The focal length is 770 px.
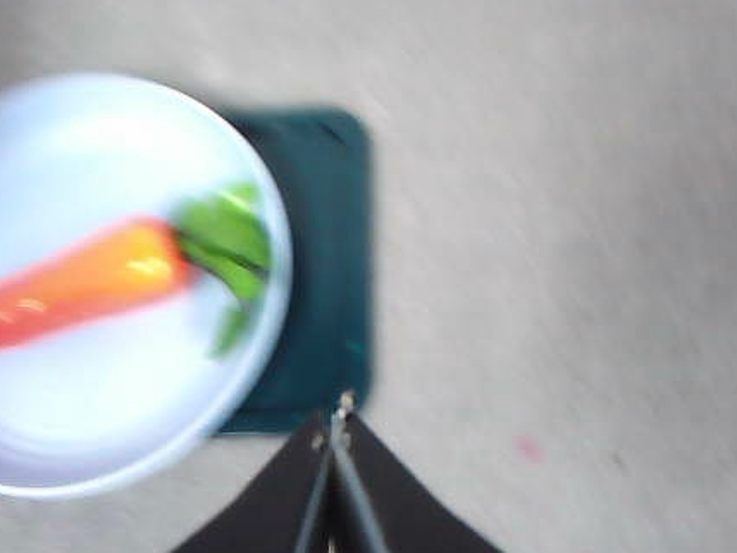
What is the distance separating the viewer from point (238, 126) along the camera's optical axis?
398 millimetres

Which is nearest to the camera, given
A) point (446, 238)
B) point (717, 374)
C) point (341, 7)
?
point (717, 374)

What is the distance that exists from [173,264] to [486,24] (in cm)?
21.0

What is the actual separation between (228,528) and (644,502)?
0.898 feet

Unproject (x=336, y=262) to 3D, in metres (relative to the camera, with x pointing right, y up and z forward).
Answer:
(-0.015, 0.007, 0.365)

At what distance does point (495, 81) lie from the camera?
1.309ft

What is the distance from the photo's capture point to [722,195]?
0.368m

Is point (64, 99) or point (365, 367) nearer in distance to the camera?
point (365, 367)

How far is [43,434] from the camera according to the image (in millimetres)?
340

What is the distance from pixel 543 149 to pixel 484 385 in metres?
0.122

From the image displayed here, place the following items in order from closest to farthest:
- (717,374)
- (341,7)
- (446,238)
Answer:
(717,374) → (446,238) → (341,7)

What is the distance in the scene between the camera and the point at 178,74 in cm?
41.5

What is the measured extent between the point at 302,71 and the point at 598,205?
16.6cm

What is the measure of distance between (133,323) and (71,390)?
41 millimetres

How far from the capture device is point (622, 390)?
0.339 metres

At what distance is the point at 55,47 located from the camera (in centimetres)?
42.8

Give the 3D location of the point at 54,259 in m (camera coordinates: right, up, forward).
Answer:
(-0.154, 0.008, 0.374)

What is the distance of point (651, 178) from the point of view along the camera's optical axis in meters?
0.374

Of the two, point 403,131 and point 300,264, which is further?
point 403,131

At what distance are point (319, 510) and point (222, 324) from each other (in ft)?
0.844

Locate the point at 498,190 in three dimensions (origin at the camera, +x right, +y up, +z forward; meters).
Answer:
(0.062, 0.041, 0.377)

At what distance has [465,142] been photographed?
38.8cm
